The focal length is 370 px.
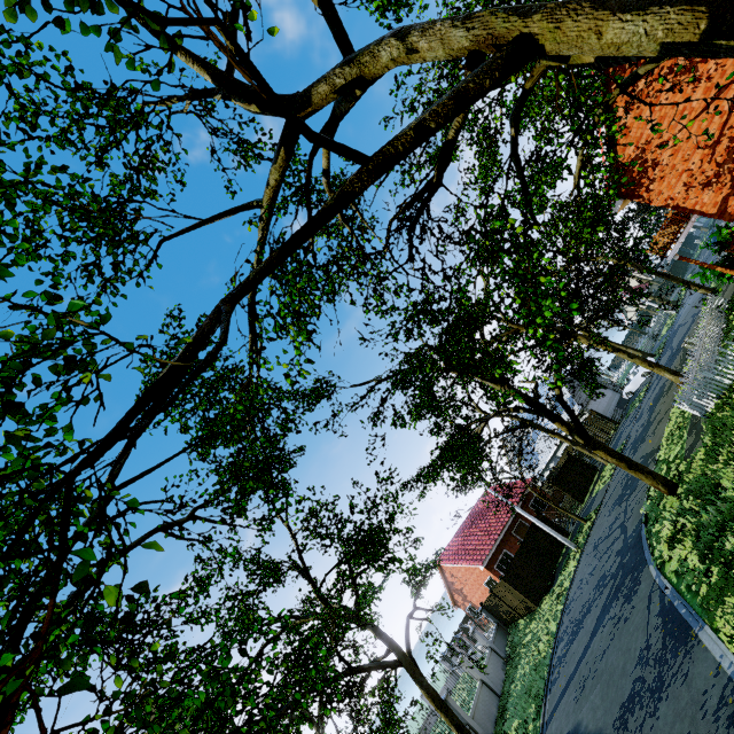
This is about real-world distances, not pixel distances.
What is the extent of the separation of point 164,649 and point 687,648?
12.5 metres

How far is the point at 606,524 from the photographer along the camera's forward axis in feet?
64.4

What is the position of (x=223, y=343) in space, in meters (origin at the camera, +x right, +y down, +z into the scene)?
(-1.72, -0.28, 4.39)

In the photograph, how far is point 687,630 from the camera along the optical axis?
8.34 m

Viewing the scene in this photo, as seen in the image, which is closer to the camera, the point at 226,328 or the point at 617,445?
the point at 226,328

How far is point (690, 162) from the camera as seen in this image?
579 inches

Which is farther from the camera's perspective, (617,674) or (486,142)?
(486,142)

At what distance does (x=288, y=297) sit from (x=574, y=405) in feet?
124

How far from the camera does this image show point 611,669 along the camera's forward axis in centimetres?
1048

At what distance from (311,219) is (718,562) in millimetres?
11623

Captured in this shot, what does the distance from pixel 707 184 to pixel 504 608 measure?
26.7 metres

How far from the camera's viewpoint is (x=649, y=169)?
15.6 m

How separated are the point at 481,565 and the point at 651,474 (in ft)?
65.6

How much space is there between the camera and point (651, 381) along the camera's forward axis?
31766 mm

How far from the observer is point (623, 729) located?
8.43 metres

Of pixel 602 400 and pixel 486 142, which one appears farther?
pixel 602 400

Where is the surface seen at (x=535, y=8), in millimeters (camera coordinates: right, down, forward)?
(1778, -3794, 3885)

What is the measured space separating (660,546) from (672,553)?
1054 millimetres

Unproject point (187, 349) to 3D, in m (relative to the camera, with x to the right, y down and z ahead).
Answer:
(-2.29, -0.23, 4.68)

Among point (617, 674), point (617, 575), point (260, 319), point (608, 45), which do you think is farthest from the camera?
point (617, 575)

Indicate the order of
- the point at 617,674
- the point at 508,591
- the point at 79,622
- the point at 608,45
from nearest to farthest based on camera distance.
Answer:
the point at 608,45, the point at 79,622, the point at 617,674, the point at 508,591

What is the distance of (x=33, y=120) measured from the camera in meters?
6.12

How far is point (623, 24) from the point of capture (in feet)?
11.3
